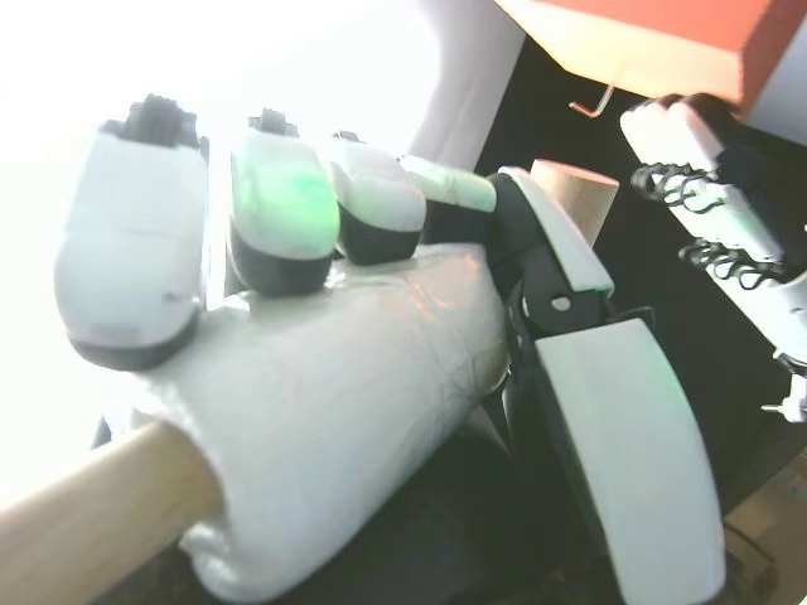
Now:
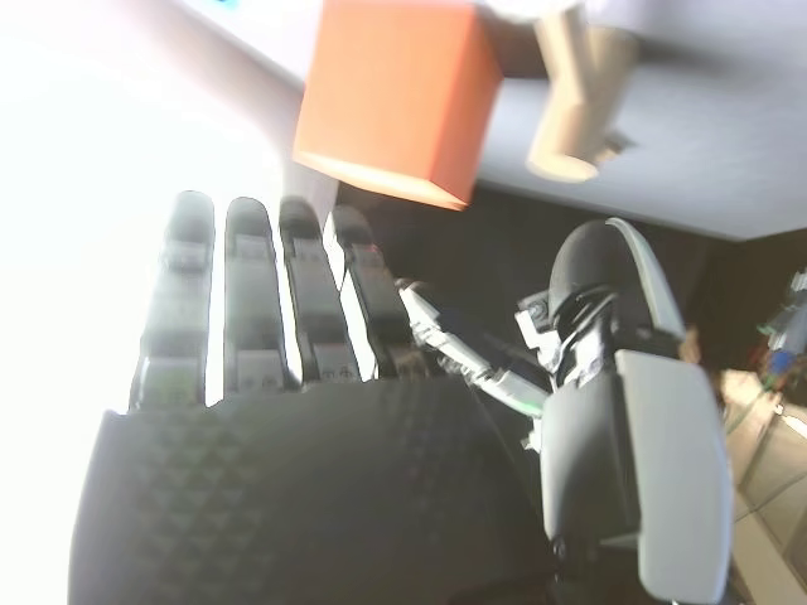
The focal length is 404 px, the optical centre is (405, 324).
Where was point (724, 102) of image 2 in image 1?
out of view
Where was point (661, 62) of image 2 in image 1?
out of view
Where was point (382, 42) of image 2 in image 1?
out of view
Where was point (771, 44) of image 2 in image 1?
out of view
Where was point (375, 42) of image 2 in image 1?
out of view
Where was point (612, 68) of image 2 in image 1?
out of view
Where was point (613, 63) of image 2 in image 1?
out of view
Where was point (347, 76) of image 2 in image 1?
out of view
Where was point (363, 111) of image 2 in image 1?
out of view
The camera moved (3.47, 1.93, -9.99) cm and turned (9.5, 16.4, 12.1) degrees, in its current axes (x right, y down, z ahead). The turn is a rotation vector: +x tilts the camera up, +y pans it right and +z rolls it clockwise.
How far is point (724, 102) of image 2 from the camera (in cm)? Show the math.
In image 1: out of view, so can't triangulate
Estimated depth ≈ 23.7 cm
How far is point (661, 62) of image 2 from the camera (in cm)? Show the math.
In image 1: out of view, so can't triangulate
Estimated depth ≈ 21.8 cm
